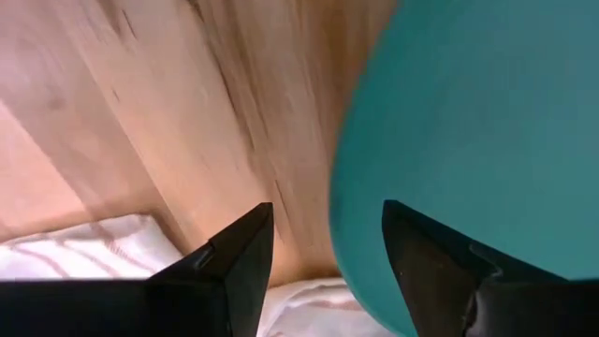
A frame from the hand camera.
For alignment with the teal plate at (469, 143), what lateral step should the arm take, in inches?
2.7 in right

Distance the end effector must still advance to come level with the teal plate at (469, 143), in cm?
roughly 3.9 cm

